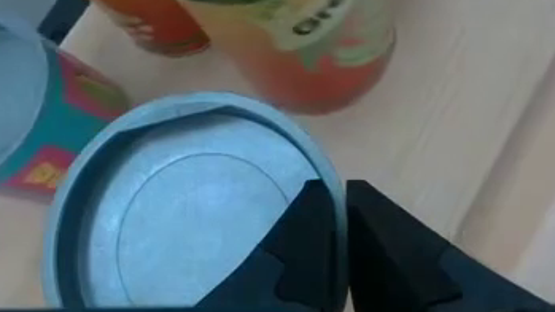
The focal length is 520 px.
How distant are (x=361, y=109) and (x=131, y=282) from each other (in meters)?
0.12

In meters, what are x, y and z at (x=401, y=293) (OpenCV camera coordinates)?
(0.016, 0.018, 0.068)

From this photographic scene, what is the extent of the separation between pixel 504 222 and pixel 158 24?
0.17m

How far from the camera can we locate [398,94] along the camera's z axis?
0.20m

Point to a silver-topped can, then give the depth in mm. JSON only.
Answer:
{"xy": [193, 220], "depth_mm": 117}

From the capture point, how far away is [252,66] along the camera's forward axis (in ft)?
0.55

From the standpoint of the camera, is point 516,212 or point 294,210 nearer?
point 294,210

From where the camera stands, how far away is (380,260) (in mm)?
77

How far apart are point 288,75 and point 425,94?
62mm

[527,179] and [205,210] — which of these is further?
[527,179]

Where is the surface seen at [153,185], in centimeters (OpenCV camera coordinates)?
(-2.8, 0.7, 11.9)

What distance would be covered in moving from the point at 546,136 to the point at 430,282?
19.1 cm

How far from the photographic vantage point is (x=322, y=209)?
0.09 metres

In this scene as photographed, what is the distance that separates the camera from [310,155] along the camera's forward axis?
0.11m

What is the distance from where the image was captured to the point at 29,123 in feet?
0.58

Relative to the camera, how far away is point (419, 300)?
2.45 inches

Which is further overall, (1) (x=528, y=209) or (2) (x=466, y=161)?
(1) (x=528, y=209)

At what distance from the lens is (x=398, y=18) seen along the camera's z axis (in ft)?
0.69
